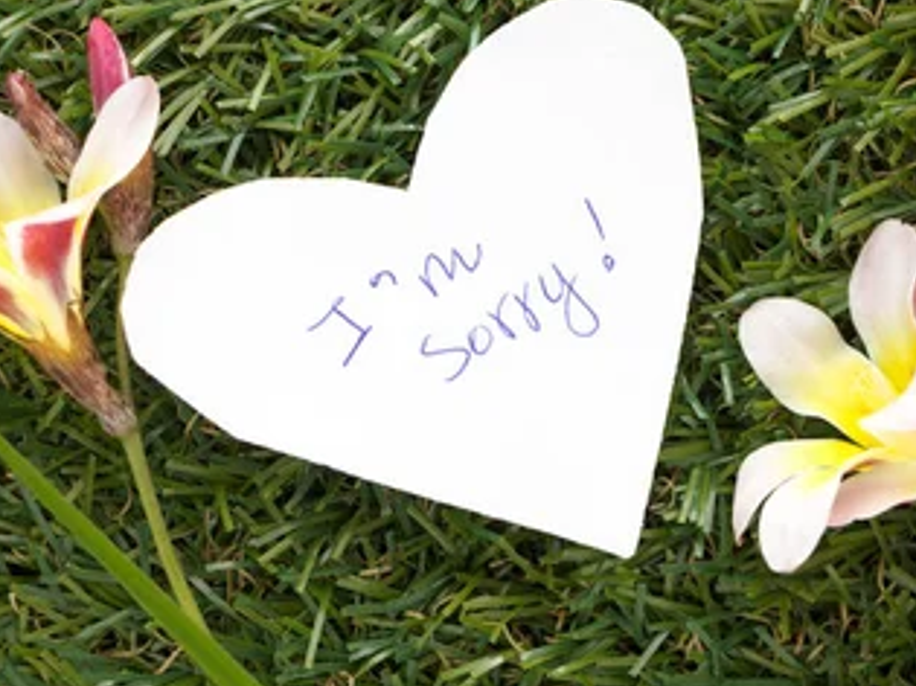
the heart-shaped note located at x=460, y=286 camera depth	488 mm
depth at the spot at pixel x=740, y=277	487 mm
the spot at pixel x=202, y=335 distance to camera	486 mm
est. distance the spot at pixel x=740, y=277 to the heart-shaped note located at x=460, y=286	45 mm
